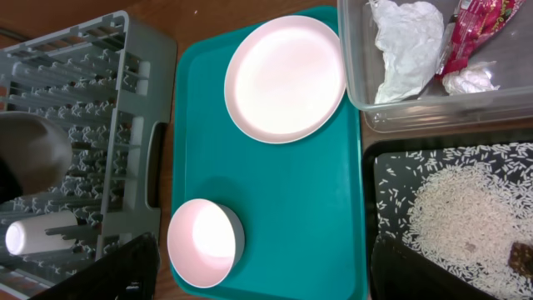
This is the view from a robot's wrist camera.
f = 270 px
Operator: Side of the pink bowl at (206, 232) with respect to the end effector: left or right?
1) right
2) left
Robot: 2
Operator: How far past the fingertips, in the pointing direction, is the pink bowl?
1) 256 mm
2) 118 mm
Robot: 1
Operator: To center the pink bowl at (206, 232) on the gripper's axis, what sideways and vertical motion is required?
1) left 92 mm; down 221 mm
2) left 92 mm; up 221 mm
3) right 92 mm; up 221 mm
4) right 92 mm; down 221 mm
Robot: 1
